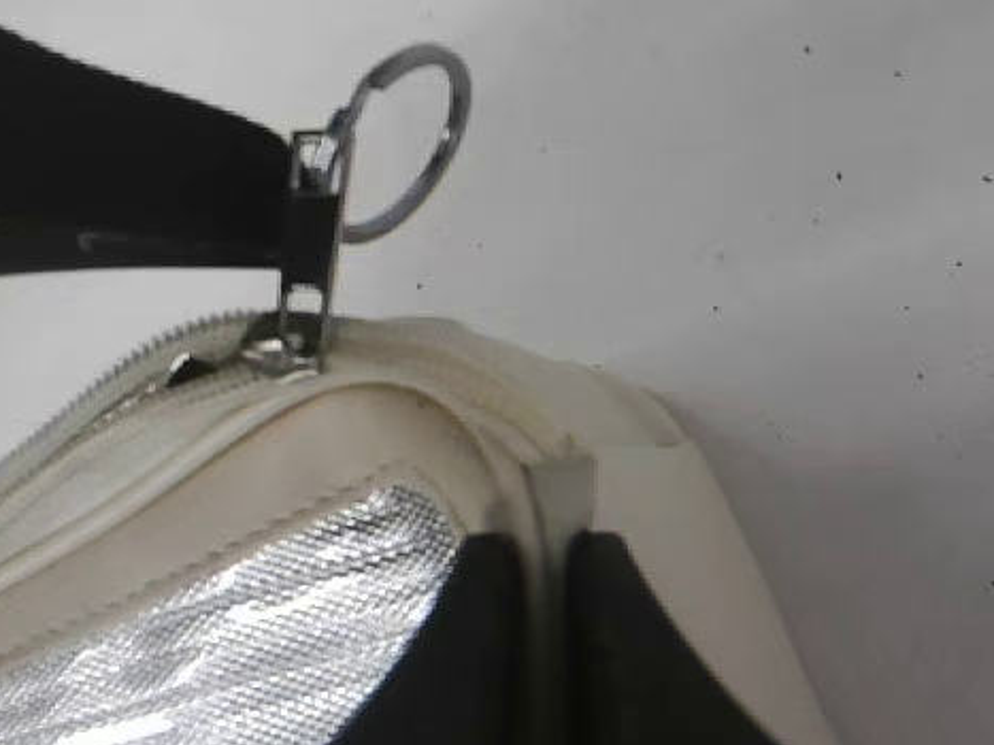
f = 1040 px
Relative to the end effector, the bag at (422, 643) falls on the left.
